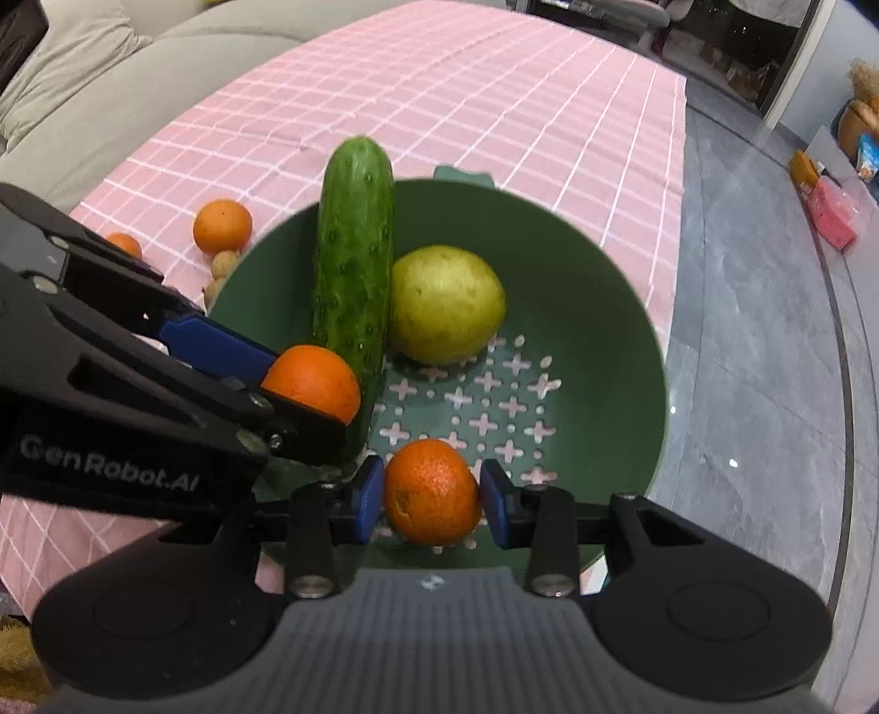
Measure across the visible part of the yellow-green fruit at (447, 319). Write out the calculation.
Real span ~ 5.8 cm
Edge pixels: (446, 363), (450, 246)
Apparent span = sqrt((450 - 446)**2 + (363 - 246)**2) = 117 px
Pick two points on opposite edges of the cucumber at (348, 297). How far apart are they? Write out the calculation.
Real span ~ 3.4 cm
Edge pixels: (312, 295), (389, 301)
Apparent span = sqrt((389 - 312)**2 + (301 - 295)**2) = 77 px
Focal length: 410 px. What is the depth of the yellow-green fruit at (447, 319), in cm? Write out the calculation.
Distance = focal length * real span / apparent span = 410 * 5.8 / 117 = 20.3 cm
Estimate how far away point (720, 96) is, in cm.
164.2
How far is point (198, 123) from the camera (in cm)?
36.2
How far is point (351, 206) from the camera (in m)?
0.158
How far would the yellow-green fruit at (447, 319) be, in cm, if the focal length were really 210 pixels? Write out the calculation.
Distance = focal length * real span / apparent span = 210 * 5.8 / 117 = 10.4 cm
